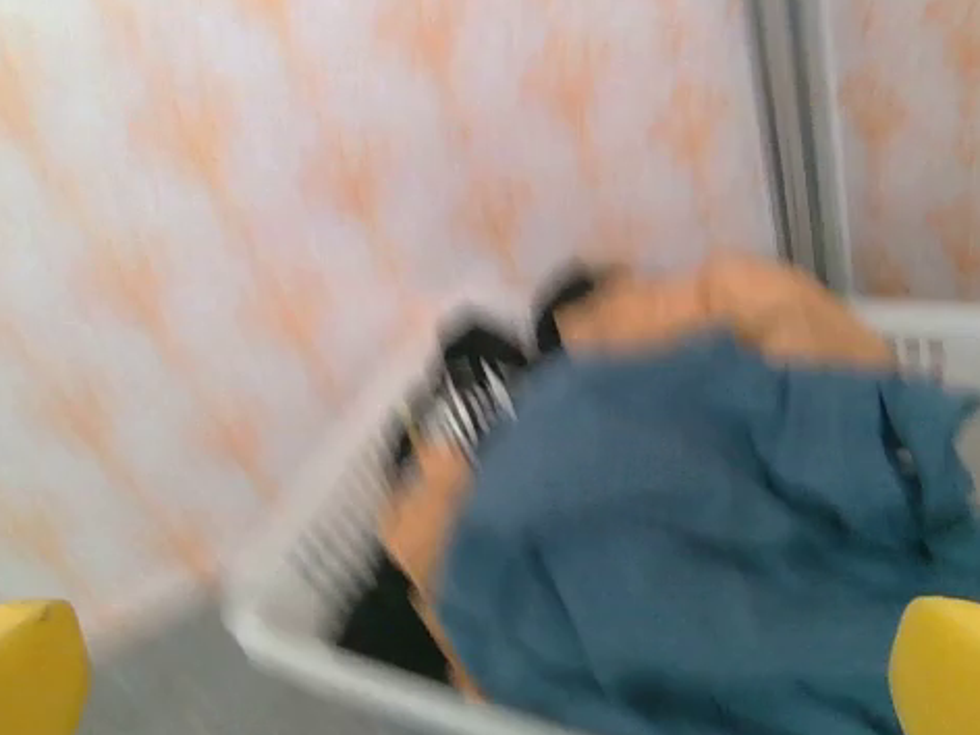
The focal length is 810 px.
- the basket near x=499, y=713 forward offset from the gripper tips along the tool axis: 15 cm.
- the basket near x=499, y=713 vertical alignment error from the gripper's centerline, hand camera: Down: 20 cm.
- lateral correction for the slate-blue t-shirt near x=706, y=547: Right.
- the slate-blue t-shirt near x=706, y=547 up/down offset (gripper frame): Down: 14 cm.
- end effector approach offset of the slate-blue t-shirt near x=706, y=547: 18 cm.
